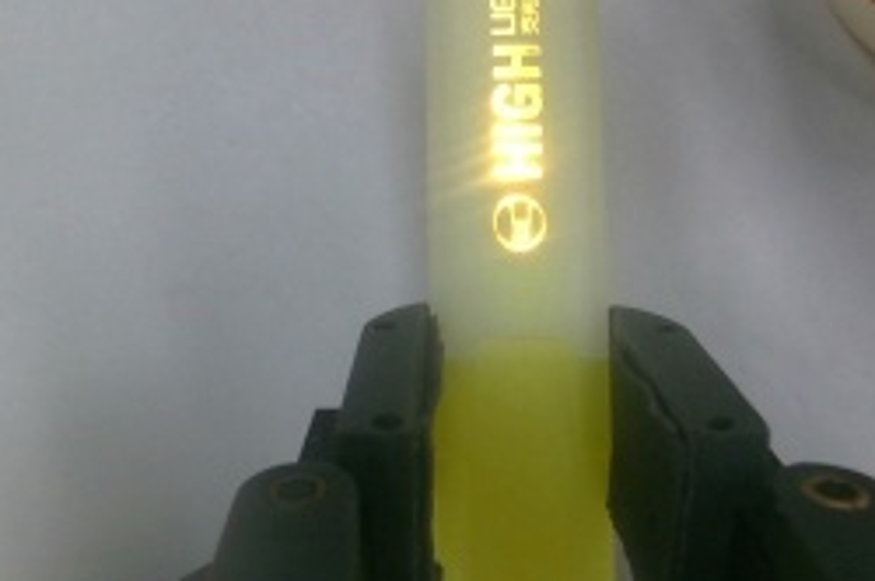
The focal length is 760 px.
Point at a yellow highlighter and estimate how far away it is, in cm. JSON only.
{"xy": [516, 197], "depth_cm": 8.5}
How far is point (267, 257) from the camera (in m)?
0.14
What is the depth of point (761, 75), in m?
0.14
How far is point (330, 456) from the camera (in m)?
0.07
